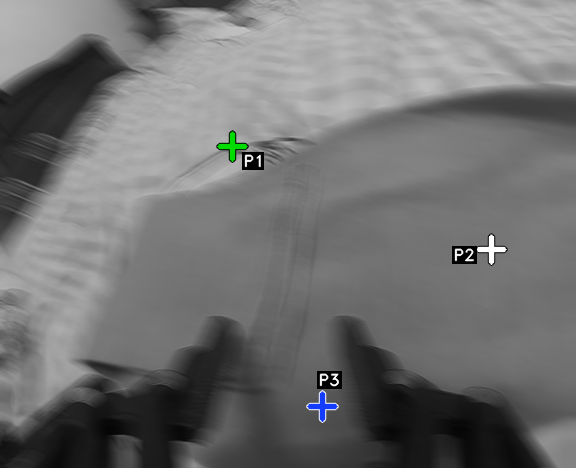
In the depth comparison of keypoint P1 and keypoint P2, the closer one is keypoint P2.
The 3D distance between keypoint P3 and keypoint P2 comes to 0.10 m.
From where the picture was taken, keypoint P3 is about 0.11 m away.
